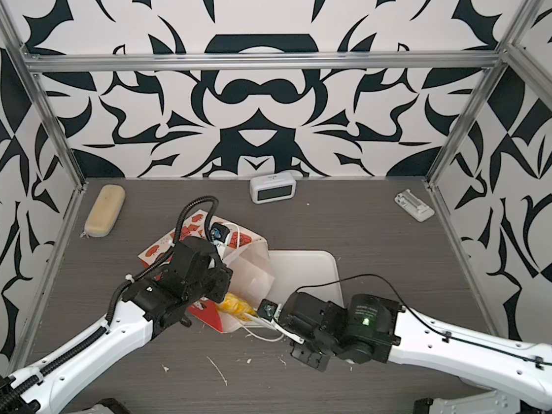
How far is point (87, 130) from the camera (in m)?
1.121
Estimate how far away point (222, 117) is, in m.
1.099
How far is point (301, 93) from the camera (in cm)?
104.3
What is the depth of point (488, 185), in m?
1.011
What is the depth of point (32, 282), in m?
1.014
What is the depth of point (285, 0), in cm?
85.9
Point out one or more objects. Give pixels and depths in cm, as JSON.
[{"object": "white digital clock", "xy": [269, 188], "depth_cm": 111.7}, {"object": "beige glasses case", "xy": [103, 214], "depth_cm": 110.3}, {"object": "small white device", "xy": [409, 201], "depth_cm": 116.2}]
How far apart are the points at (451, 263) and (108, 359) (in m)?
0.945
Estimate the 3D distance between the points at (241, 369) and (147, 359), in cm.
22.0
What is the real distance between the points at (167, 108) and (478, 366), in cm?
94.7
